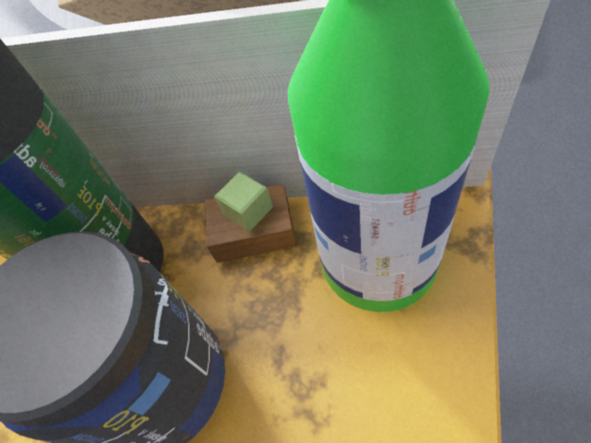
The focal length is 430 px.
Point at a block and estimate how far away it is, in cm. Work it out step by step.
Pixel: (244, 201)
Edges: (228, 184), (262, 218)
Apparent size = sqrt((262 - 228)**2 + (218 - 184)**2) = 48 px
Physical size ~ 2.5 cm
Distance = focal length * physical size / apparent size = 430 * 2.5 / 48 = 22.4 cm
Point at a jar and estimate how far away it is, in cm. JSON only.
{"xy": [102, 347], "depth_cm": 12.9}
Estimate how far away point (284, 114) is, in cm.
21.0
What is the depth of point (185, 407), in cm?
17.2
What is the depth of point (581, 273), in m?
1.13
